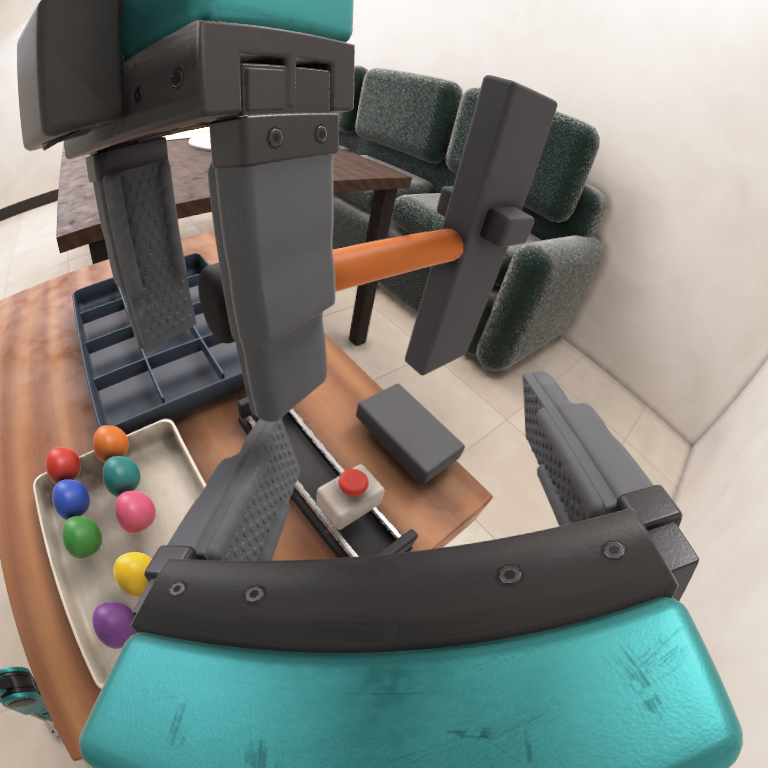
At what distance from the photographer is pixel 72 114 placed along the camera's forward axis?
0.168ft

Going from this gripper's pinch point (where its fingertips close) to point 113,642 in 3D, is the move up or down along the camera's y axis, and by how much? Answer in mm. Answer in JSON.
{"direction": "down", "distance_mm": 130}

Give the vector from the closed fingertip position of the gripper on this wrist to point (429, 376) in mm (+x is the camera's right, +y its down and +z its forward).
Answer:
(181, -48, 1472)

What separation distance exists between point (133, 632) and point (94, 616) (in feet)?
0.083

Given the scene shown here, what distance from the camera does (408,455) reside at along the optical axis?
312mm

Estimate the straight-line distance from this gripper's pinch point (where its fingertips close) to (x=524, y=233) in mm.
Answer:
131

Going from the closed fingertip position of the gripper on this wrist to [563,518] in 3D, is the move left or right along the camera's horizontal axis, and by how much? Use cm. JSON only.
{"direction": "right", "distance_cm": 4.4}

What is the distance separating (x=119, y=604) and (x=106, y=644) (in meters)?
0.028

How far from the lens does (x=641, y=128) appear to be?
4.171ft

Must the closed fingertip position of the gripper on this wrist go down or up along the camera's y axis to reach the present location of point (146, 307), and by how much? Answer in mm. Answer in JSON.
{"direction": "up", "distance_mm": 47}

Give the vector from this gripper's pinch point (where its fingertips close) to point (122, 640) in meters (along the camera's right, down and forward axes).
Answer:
(-0.157, 0.130, 0.003)

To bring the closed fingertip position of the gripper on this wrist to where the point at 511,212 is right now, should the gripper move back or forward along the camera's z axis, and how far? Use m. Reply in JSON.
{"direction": "forward", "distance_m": 0.039}

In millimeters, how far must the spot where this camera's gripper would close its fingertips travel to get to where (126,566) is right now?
188

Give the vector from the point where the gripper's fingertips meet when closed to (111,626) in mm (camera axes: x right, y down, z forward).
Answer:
(-162, 120, 2)

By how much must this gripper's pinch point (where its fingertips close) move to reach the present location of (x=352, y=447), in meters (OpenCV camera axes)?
(-0.036, 0.039, 0.190)

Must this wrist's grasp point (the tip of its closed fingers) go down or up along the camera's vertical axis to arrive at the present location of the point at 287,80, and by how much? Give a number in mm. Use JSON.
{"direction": "up", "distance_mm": 82}

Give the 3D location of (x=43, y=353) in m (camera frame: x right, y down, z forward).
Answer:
(-0.398, -0.036, 0.338)

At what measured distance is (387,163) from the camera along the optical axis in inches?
90.43

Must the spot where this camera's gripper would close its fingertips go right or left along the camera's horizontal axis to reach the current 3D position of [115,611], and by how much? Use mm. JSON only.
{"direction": "left", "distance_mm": 163}

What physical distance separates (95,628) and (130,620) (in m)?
0.023
